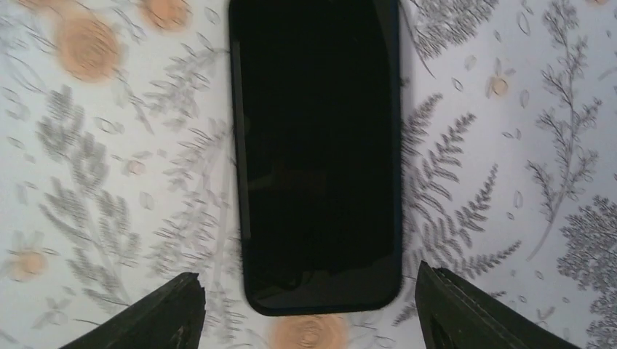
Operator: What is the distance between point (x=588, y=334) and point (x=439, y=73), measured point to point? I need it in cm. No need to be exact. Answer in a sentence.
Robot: The distance from point (x=588, y=334) to point (x=439, y=73) is 17cm.
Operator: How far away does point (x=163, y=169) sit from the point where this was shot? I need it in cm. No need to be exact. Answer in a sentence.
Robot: The distance from the camera to point (x=163, y=169) comes out to 15cm.
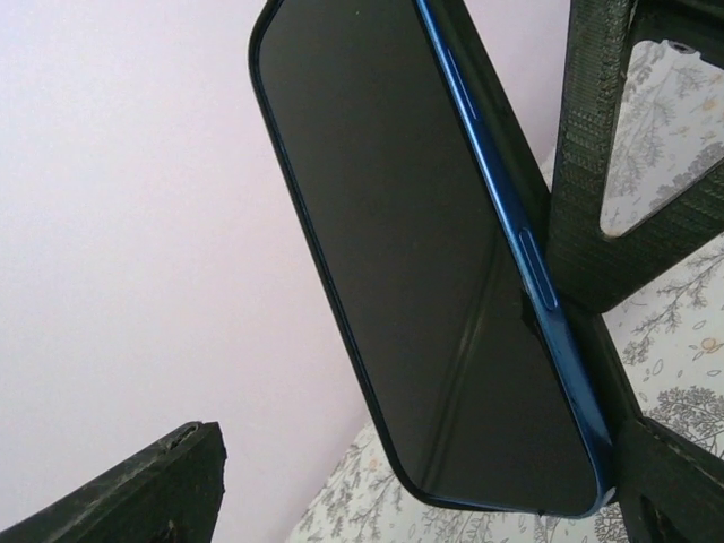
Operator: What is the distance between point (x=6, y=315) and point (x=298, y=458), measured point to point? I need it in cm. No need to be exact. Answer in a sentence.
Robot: The distance from point (x=6, y=315) to point (x=298, y=458) is 27cm.
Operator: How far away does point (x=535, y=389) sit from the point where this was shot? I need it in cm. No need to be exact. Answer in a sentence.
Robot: The distance from the camera to point (x=535, y=389) comes out to 10cm.
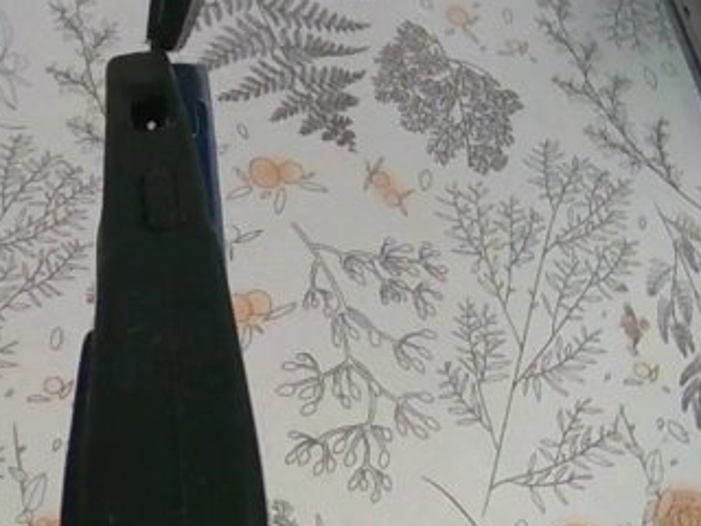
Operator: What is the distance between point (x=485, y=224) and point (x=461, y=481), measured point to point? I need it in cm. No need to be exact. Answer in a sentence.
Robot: The distance from point (x=485, y=224) to point (x=461, y=481) is 10cm.
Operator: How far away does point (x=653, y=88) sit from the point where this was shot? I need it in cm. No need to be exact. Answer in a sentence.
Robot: The distance from the camera to point (x=653, y=88) comes out to 43cm.
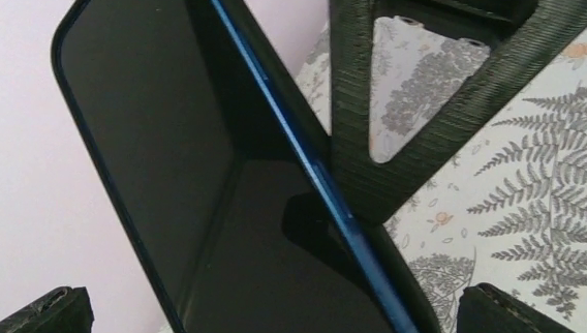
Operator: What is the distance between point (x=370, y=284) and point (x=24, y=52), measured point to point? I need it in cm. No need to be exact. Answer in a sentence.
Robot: The distance from point (x=370, y=284) to point (x=24, y=52) is 38cm.
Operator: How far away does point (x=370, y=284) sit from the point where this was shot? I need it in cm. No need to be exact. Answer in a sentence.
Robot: The distance from the camera to point (x=370, y=284) comes out to 11cm.
